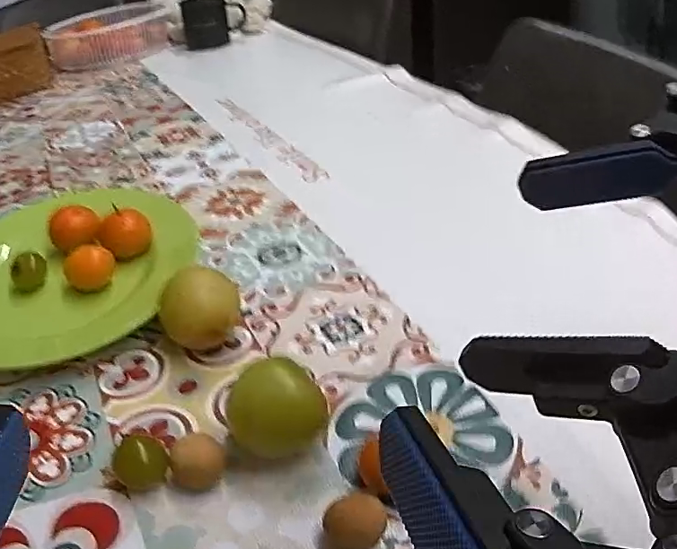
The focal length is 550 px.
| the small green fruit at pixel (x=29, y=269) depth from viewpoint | 13.9in |
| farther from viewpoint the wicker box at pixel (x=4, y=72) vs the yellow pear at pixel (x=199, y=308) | the wicker box |
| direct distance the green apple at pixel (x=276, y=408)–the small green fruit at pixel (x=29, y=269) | 9.1in |
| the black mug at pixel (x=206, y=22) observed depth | 35.0in |
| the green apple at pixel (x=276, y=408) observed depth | 9.6in |
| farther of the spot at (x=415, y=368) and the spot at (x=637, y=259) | the spot at (x=637, y=259) |
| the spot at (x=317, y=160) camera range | 20.9in |
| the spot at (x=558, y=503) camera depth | 9.5in |
